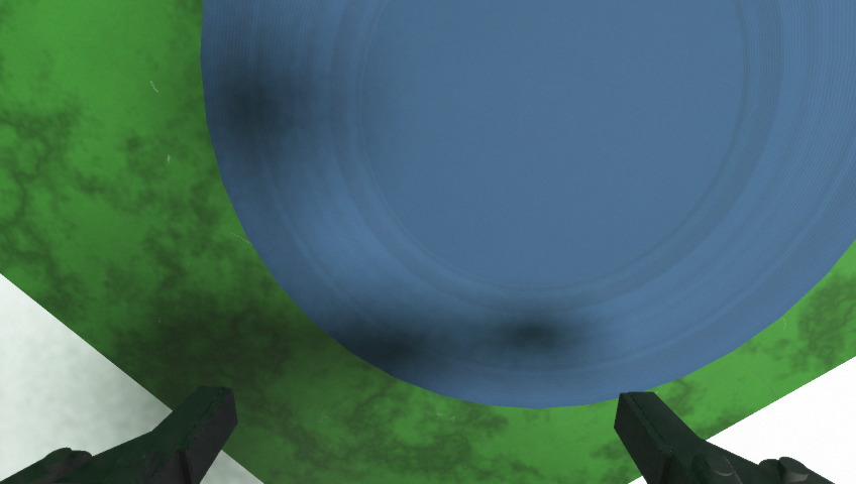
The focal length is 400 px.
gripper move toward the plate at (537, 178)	42 mm to the right, 54 mm up and 60 mm forward
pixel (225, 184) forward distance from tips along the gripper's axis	49 mm
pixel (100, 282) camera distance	172 mm
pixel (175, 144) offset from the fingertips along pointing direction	67 mm
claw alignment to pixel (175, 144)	97 mm to the left and 66 mm up
